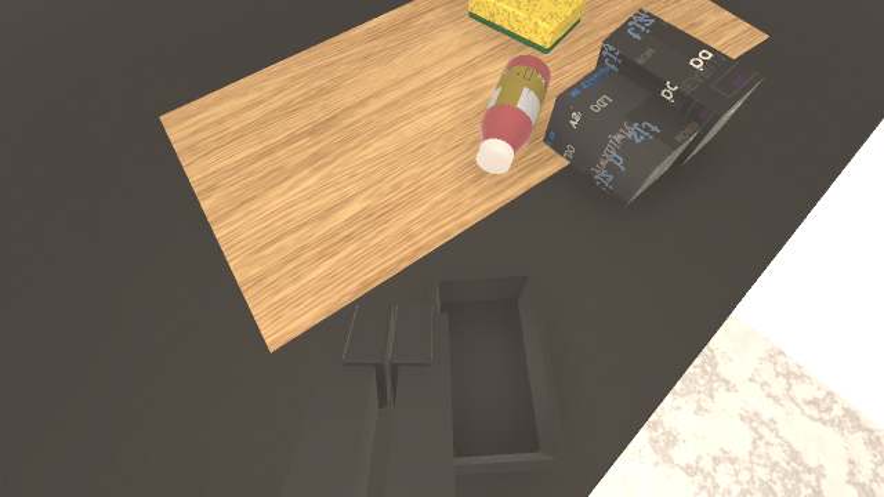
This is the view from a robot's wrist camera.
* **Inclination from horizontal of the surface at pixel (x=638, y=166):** 89°
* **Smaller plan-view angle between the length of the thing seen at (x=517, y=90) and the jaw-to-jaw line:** 69°
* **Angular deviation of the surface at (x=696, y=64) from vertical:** 80°
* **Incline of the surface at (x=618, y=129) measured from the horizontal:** 1°
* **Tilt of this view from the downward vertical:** 25°
